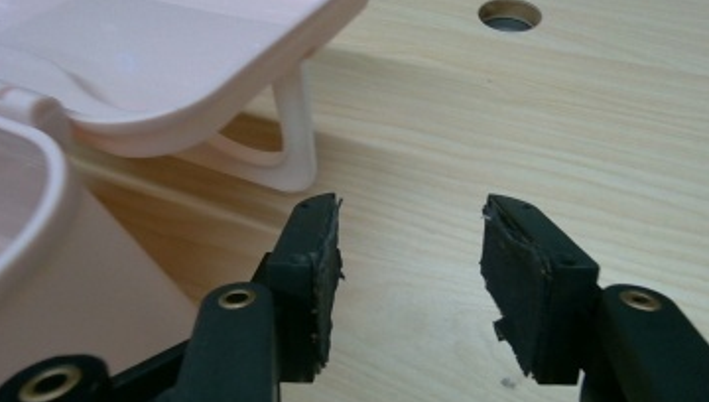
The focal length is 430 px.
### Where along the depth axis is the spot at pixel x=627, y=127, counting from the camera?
10.1 in.

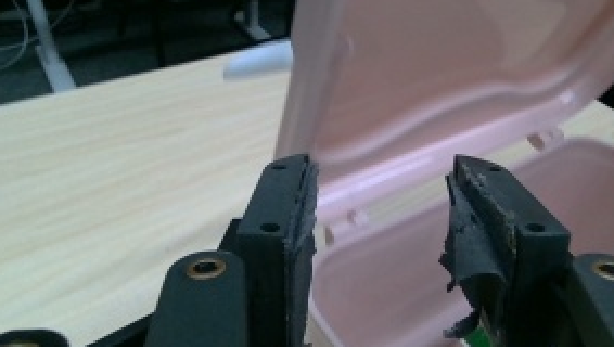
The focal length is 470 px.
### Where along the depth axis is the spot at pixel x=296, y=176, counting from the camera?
3.8 in.

